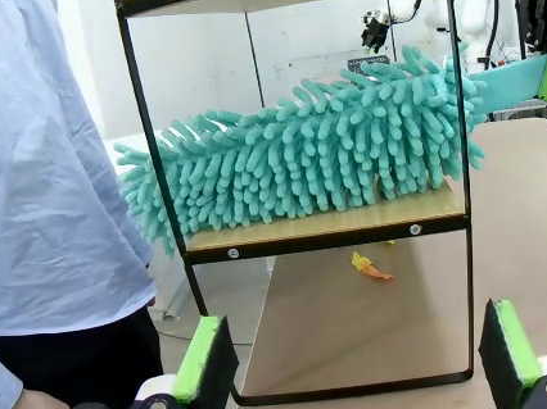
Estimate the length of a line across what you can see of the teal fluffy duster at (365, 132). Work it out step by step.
Actual size ~ 22.3 cm
Opposite edges: (169, 187), (481, 101)
Size in pixels = sqrt((481 - 169)**2 + (187 - 101)**2) = 324 px
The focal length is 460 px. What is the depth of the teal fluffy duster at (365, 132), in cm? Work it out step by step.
Distance from the camera = focal length * actual size / size in pixels = 460 * 22.3 / 324 = 31.7 cm
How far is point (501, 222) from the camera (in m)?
0.61
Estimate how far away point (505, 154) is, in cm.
85.6
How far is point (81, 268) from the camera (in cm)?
46.2
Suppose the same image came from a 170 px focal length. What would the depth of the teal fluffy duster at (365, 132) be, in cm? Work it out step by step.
Distance from the camera = focal length * actual size / size in pixels = 170 * 22.3 / 324 = 11.7 cm
